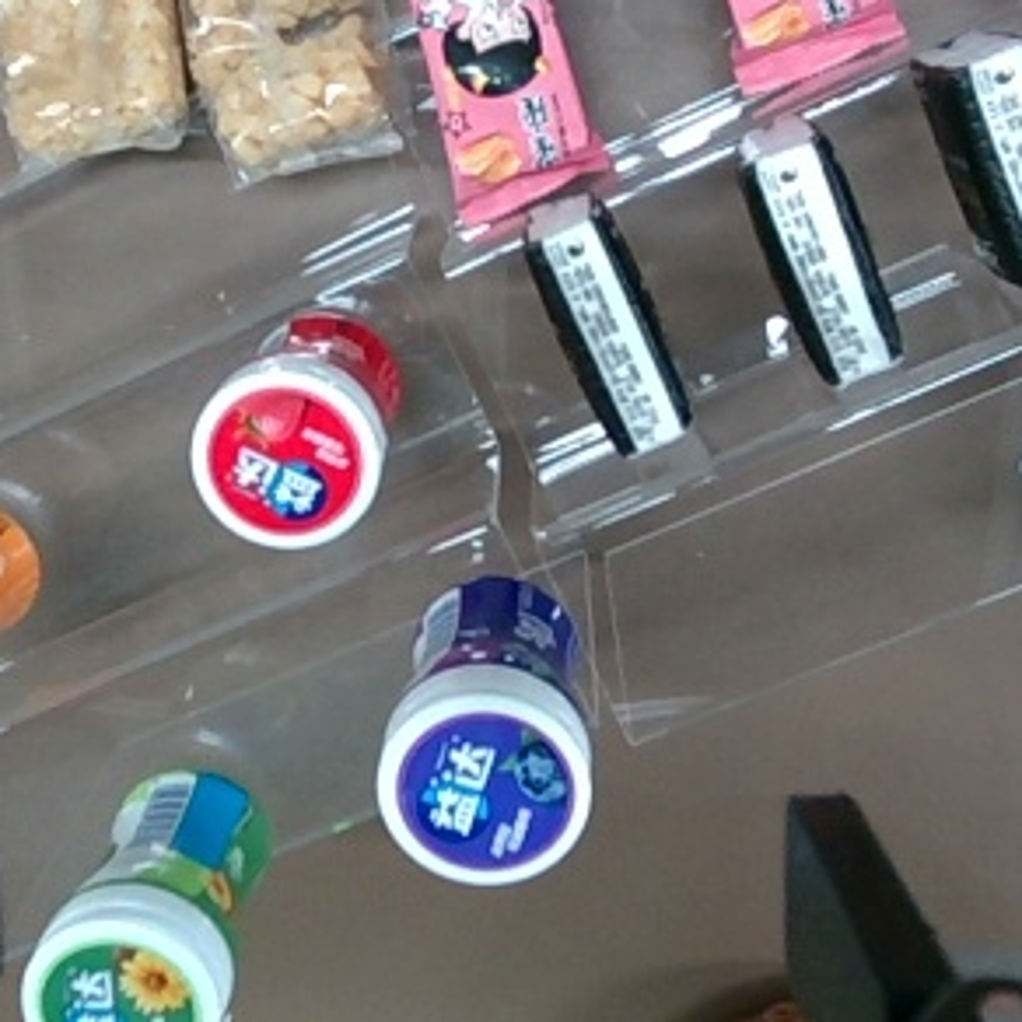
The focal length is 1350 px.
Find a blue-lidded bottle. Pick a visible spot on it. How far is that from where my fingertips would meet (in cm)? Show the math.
Where the fingertips would meet: at (403, 812), depth ≈ 15.5 cm
Blue-lidded bottle: at (488, 764), depth ≈ 34.0 cm
Forward = object depth − fingertip depth = 34.0 − 15.5 = 18.5 cm
Right of the fingertips ≈ 1.0 cm
Down from the fingertips ≈ 5.2 cm
Distance = √(forward² + right² + down²) = √(18.5² + 1.0² + 5.2²) = 19.2 cm
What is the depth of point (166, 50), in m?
0.495
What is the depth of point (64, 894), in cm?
45.3
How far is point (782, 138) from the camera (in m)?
0.406
